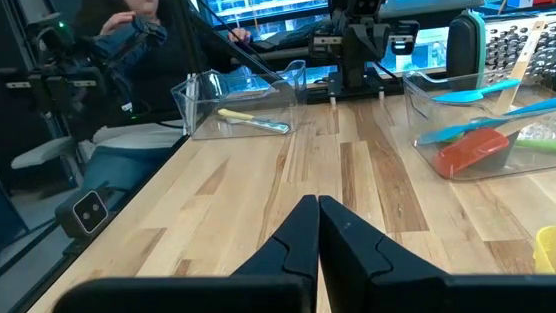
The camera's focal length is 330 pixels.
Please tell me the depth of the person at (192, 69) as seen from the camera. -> 29.6 inches.
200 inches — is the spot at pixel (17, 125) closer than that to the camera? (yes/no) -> Yes.
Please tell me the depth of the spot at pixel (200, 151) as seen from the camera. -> 24.3 inches.
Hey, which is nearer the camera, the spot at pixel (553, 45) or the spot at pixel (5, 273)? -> The spot at pixel (553, 45).
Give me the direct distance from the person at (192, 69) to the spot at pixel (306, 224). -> 28.9 inches.
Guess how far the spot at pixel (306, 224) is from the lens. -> 3.2 inches.
